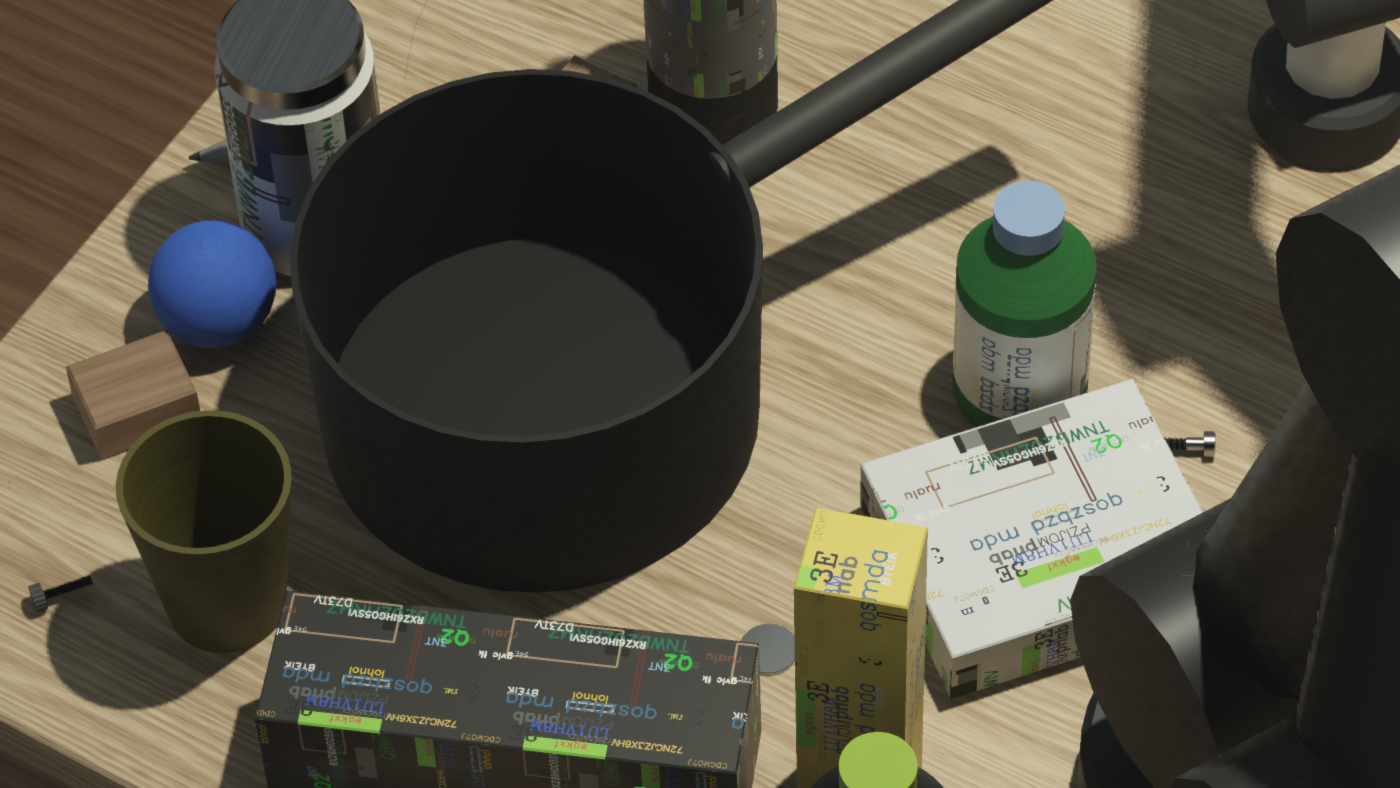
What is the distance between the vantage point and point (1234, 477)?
202.7 centimetres

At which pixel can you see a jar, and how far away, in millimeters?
(289, 104), 2003 millimeters

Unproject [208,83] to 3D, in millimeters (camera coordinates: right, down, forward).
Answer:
(-328, -207, 3109)

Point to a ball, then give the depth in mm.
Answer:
[212, 284], 2040 mm

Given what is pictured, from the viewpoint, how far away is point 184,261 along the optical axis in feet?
6.704

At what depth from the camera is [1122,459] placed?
1994mm

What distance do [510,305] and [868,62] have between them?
206 mm

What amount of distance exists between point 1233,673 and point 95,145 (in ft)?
4.803

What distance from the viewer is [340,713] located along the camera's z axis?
6.183 feet

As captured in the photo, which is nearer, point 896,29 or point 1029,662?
point 1029,662

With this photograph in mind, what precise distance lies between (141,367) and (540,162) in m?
0.198

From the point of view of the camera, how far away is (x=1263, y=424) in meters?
2.044

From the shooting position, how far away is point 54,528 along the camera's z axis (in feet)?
6.650

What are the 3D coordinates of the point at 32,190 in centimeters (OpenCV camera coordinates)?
(-43.9, -13.4, 305.8)

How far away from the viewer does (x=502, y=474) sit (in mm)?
1927

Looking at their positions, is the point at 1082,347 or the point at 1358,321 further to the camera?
the point at 1082,347

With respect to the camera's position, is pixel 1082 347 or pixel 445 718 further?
pixel 1082 347

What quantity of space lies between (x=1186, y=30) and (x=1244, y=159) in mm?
81

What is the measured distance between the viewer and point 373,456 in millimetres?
1959
